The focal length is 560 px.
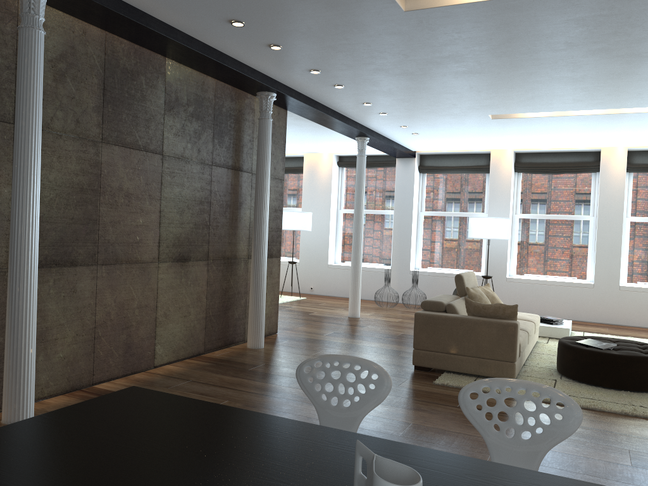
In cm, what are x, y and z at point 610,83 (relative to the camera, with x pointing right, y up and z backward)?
(292, 162, -571)

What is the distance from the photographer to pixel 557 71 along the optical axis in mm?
5373

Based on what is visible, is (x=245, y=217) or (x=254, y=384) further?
(x=245, y=217)

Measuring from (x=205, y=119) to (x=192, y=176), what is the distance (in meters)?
0.63

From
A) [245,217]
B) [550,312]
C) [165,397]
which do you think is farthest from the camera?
[550,312]

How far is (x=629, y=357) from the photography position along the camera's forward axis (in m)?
5.13

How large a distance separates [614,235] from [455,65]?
19.0 ft

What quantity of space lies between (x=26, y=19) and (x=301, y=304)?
24.2 feet

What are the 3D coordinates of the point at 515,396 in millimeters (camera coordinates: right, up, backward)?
(704, -565, -2065)

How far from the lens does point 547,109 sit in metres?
6.96

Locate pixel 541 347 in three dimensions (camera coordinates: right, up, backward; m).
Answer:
(2.74, -1.32, -7.08)

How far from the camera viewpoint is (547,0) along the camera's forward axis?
3.81 meters

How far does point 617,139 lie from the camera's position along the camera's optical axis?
8.71 m

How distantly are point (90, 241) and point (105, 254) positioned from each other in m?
0.20

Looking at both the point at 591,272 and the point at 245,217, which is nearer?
the point at 245,217

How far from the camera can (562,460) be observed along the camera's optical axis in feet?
11.5

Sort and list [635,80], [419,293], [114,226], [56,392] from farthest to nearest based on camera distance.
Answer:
1. [419,293]
2. [635,80]
3. [114,226]
4. [56,392]

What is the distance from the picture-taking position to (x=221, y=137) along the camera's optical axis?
6.04 metres

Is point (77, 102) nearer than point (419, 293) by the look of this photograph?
Yes

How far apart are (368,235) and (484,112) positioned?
16.2ft

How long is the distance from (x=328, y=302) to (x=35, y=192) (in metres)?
7.47

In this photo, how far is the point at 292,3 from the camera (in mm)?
4058

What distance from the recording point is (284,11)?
420 cm
